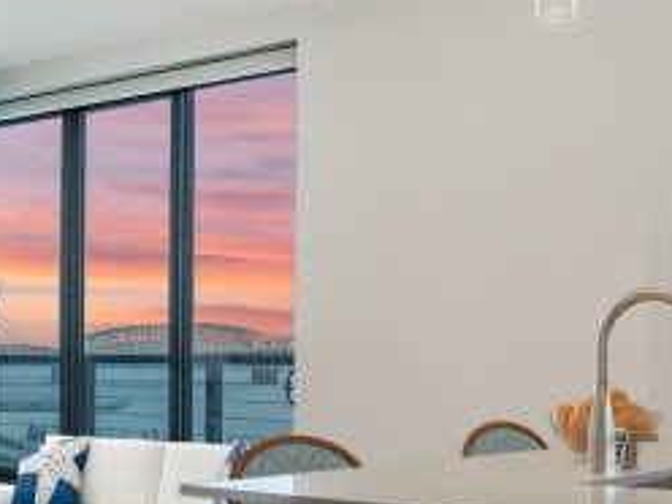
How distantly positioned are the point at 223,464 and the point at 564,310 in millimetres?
1337

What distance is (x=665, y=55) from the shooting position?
14.8 ft

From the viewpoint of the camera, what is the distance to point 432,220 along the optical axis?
5.05 meters

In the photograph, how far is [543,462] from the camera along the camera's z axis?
2793mm

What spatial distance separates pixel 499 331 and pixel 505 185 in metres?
0.50

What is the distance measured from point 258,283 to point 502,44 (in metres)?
1.54

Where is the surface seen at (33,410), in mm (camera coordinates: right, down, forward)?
(-1408, 740, 6528)

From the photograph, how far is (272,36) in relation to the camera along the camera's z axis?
5568 mm

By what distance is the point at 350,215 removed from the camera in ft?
17.3

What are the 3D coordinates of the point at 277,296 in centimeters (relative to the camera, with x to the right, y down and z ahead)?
(-24, 19, 579)

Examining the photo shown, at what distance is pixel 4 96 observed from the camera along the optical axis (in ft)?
21.7

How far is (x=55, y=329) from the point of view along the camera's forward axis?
6.49m

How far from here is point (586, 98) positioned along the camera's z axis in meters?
4.69

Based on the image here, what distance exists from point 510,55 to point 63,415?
2785mm

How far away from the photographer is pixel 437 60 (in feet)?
16.6

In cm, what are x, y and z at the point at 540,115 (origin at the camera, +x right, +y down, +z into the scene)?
(68, -45, 480)

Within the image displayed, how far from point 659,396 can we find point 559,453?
150cm

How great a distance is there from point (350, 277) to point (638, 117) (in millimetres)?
1254
